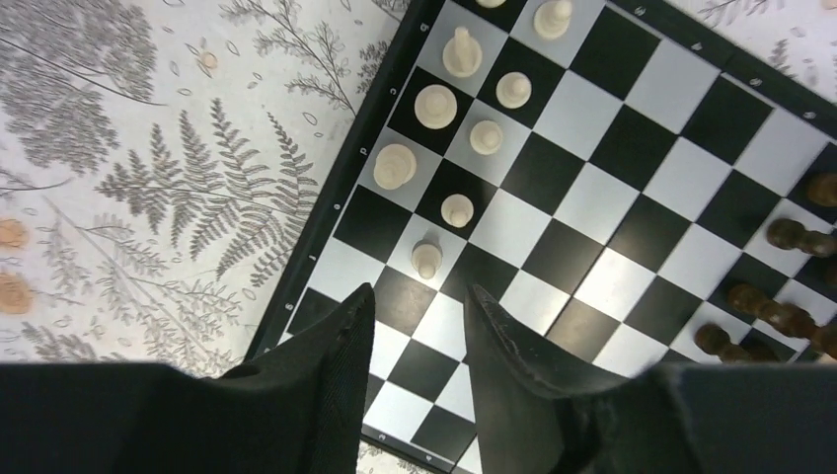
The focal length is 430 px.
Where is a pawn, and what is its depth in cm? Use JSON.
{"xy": [512, 84], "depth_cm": 19.4}
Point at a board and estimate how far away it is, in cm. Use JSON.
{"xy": [666, 148], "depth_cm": 20.6}
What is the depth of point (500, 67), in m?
0.199
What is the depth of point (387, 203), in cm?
21.7
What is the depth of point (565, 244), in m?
0.220
